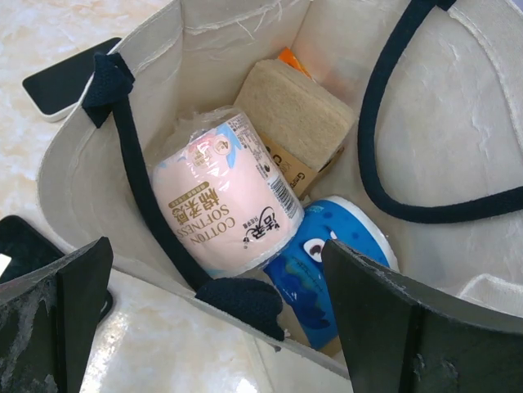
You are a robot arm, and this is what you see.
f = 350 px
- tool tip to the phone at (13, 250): 12.1in.
